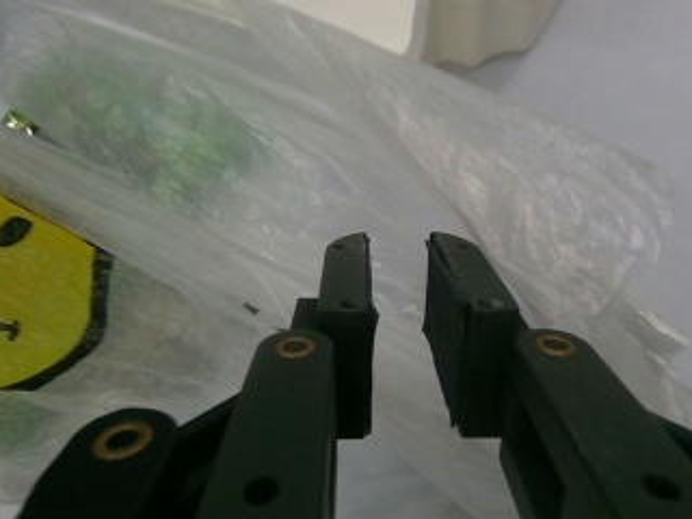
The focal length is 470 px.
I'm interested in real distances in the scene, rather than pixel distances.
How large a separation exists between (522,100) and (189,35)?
0.160 meters

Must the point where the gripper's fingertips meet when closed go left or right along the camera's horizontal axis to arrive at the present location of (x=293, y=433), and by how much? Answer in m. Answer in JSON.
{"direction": "left", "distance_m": 0.021}

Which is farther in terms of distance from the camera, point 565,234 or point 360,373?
point 565,234

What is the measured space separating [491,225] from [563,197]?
1.04 inches

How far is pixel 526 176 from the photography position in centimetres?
15.8

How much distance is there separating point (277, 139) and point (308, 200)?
3.1 centimetres

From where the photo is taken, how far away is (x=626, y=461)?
4.9cm

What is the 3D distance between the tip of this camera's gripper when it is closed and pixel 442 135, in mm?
82

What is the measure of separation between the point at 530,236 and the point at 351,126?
0.081 metres

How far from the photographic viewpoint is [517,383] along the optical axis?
0.222ft

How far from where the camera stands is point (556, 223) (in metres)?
0.146

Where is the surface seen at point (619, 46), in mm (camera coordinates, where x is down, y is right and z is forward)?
(-84, 108, 179)

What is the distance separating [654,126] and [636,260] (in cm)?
5.8

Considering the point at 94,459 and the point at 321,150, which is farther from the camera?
the point at 321,150

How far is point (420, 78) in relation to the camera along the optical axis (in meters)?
0.185

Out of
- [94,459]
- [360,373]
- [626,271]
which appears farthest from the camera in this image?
[626,271]

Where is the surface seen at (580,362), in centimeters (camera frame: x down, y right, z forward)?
(1.5, 3.4, 6.6)

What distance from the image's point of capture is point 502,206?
153 mm

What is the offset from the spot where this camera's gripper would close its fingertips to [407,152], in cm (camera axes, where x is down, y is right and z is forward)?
(-4.6, 0.8, 5.9)

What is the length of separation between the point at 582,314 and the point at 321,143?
0.110 meters

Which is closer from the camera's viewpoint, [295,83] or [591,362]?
[591,362]

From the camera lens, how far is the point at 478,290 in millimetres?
79

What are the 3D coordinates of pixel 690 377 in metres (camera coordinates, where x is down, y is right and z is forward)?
(0.033, 0.097, 0.126)

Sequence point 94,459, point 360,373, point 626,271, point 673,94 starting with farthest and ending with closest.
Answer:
point 673,94, point 626,271, point 360,373, point 94,459

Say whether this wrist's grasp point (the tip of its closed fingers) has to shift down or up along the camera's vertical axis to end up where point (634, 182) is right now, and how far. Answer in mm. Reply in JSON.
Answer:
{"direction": "up", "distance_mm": 33}

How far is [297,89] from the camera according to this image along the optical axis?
0.197 meters

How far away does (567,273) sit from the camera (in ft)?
0.447
